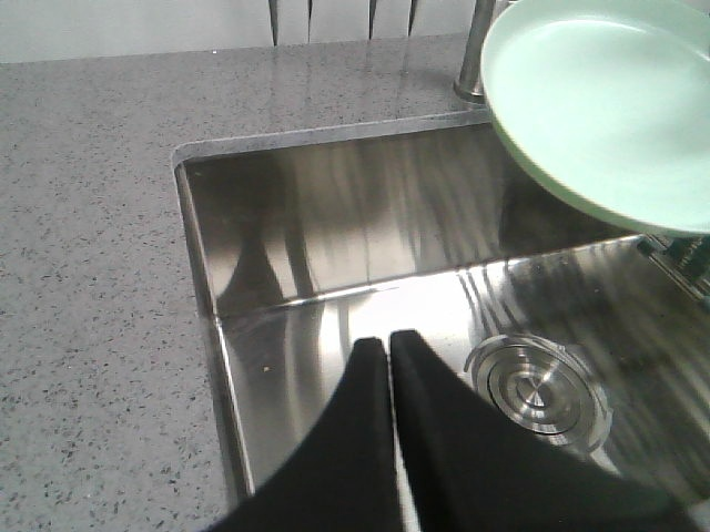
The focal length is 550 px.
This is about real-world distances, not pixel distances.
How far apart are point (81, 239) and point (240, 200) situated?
5.68 inches

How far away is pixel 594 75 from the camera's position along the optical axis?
0.360 metres

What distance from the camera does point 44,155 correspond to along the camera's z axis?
1.258 feet

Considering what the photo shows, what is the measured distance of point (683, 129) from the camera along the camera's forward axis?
34.3 cm

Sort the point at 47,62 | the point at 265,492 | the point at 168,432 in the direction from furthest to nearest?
the point at 47,62, the point at 168,432, the point at 265,492

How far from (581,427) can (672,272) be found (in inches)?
5.94

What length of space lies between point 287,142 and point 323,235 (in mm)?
102

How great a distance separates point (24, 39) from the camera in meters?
0.473

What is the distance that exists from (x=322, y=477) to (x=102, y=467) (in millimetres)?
203

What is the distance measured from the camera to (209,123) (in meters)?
0.431

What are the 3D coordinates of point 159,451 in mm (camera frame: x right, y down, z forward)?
(-80, 91, 238)

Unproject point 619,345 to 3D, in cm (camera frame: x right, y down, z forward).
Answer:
(27.0, 10.3, 54.0)

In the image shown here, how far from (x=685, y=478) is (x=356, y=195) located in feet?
1.164

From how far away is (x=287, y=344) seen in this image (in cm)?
50.3

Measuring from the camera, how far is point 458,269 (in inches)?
23.28

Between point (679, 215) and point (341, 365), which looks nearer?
point (679, 215)

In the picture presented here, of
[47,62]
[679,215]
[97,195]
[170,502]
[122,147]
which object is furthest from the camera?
[47,62]

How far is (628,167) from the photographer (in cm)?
32.7

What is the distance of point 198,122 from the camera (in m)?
0.430

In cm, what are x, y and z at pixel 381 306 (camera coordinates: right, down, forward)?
(3.7, 6.6, 54.7)

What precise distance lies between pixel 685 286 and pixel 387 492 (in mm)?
462

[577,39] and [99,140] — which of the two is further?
[99,140]

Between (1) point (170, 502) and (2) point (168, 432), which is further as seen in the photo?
(2) point (168, 432)
